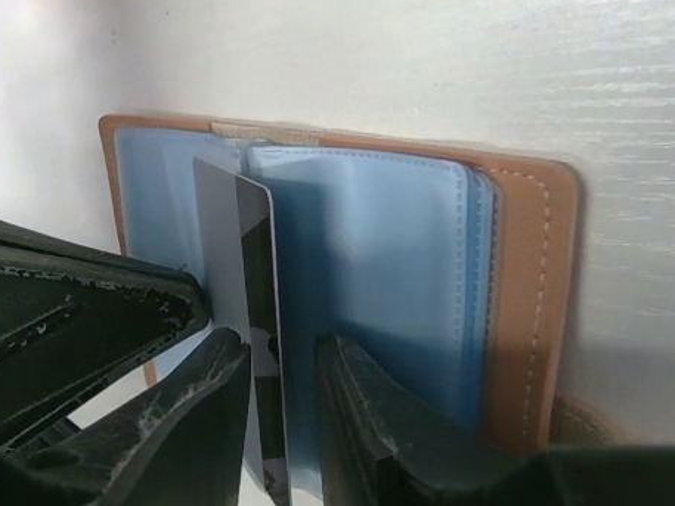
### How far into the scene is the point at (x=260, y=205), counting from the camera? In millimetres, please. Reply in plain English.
Measured from the camera, the point at (x=260, y=205) is 152 mm away.

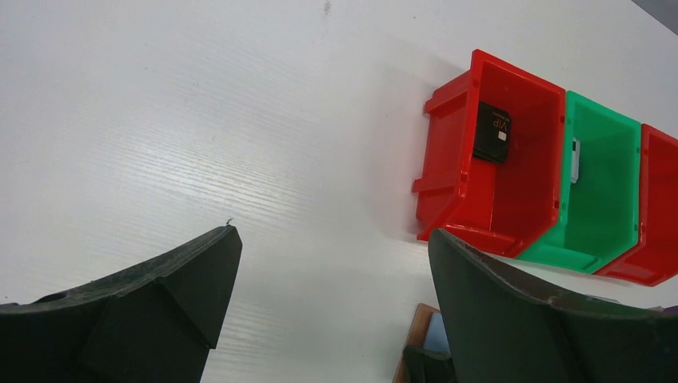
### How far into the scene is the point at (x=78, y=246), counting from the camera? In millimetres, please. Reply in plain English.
Measured from the camera, the point at (x=78, y=246) is 258 mm away.

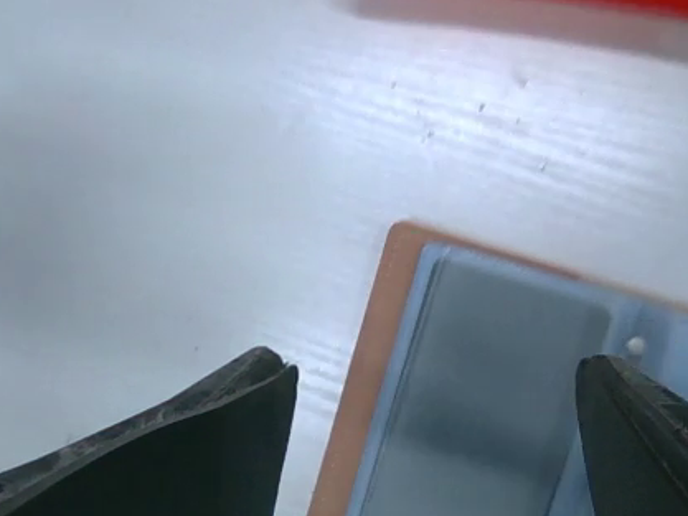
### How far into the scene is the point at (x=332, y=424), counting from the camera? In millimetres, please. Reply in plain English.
Measured from the camera, the point at (x=332, y=424) is 227 mm away.

